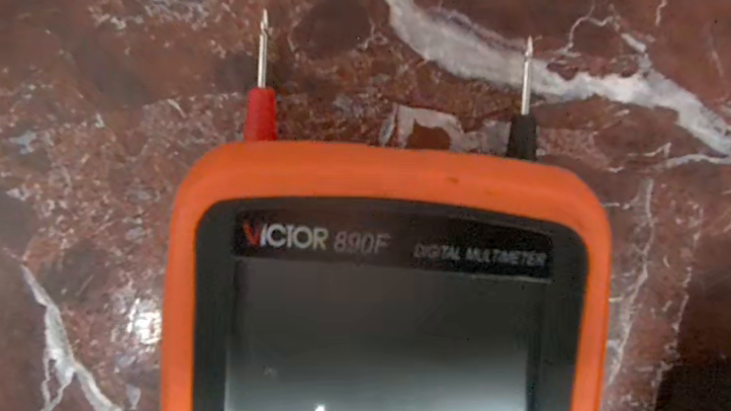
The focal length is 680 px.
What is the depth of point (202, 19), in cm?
15.5
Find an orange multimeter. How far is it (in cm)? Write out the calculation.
Location: (385, 288)
Edge pixels: (163, 382), (597, 408)
Size in pixels = √((597 − 163)² + (408 − 382)²) = 435 px
Physical size ≈ 8.0 cm
Distance = focal length × physical size ÷ size in pixels = 680 × 8.0 ÷ 435 = 12.5 cm
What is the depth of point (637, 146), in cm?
15.8
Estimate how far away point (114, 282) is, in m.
0.164
